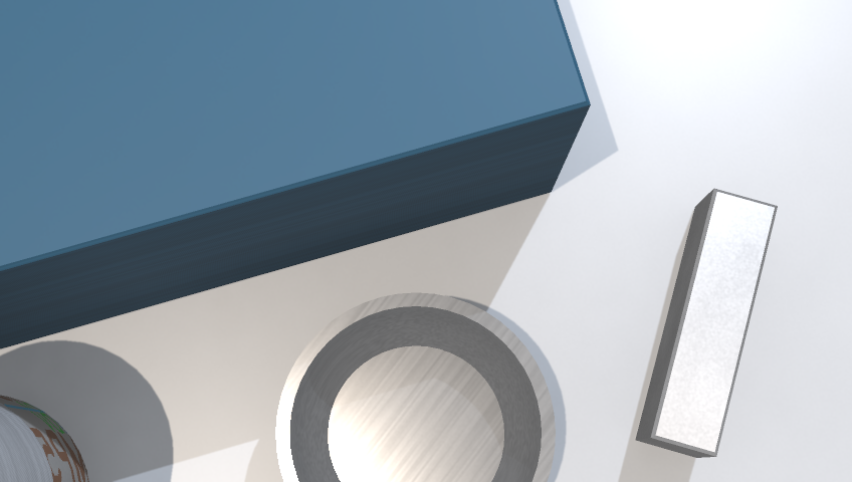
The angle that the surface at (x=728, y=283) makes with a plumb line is 90 deg.
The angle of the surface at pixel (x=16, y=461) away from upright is 0 deg.
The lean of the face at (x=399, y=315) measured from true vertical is 14 deg.
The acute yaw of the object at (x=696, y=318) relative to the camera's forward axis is 15 deg.
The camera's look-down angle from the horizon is 80 deg.
